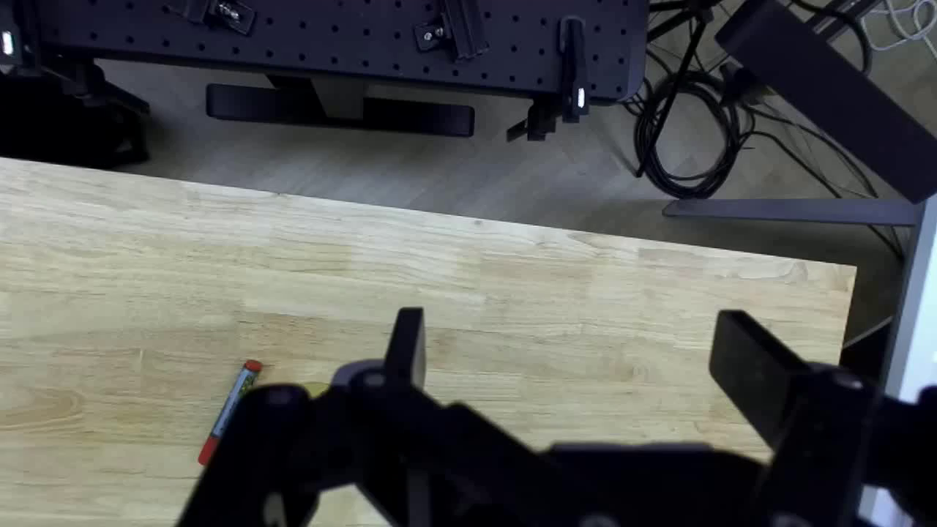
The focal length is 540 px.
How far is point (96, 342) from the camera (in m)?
0.584
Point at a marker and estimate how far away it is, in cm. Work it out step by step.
Position in the image: (252, 368)
Opposite edges: (200, 463), (255, 361)
Apparent size = √((255 − 200)² + (463 − 361)²) = 116 px
Physical size ≈ 13.6 cm
Distance from the camera = focal length × physical size ÷ apparent size = 540 × 13.6 ÷ 116 = 63.3 cm
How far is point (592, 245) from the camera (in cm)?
68.7
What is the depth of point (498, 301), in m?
0.669
